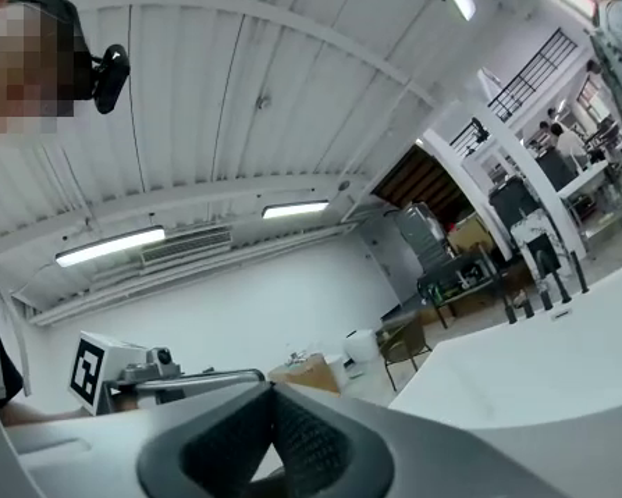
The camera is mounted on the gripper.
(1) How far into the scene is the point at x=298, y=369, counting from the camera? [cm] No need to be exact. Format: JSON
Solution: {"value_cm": 233}
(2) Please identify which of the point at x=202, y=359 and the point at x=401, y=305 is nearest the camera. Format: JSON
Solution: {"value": "point at x=202, y=359"}
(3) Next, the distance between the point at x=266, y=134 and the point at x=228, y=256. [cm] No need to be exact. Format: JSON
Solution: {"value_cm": 177}
